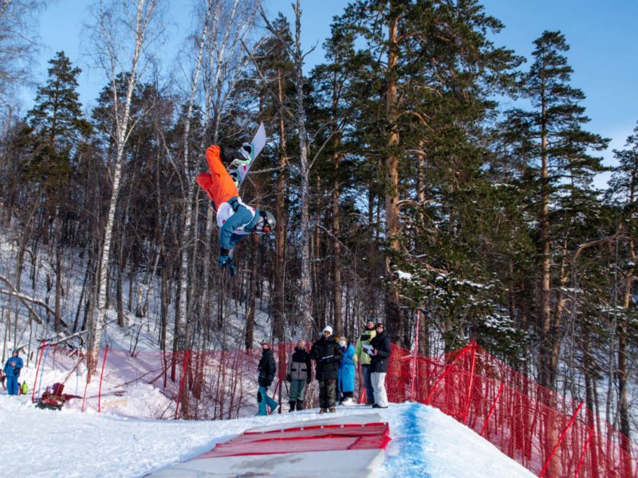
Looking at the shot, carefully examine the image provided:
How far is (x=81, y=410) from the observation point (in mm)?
12281

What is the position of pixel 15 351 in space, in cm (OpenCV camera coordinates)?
(-869, 323, 1380)

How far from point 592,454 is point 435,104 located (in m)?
9.31

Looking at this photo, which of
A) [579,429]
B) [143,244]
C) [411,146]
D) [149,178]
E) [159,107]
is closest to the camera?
[579,429]

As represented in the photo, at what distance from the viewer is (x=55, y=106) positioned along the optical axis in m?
27.7

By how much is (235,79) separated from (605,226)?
14.2 metres

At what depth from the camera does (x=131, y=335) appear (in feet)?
77.5

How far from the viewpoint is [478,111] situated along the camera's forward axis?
1327 cm

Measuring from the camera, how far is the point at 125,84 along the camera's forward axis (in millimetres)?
24297

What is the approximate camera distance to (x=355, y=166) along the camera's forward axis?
18.2 meters

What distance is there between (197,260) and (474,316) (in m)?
10.4

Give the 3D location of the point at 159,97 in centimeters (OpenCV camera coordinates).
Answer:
(-606, -539, 1834)

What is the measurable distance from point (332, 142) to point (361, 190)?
346cm

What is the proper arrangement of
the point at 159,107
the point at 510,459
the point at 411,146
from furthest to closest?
the point at 159,107, the point at 411,146, the point at 510,459

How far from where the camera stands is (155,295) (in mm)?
29922

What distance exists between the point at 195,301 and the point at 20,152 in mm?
18408

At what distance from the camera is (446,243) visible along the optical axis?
533 inches

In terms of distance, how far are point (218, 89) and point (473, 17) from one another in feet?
26.9

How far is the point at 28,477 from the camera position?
609 centimetres

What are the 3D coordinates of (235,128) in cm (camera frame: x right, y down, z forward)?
(-301, -399, 1741)

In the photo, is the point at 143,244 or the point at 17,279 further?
the point at 143,244

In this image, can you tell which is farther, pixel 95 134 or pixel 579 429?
pixel 95 134

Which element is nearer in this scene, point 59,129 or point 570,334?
point 570,334
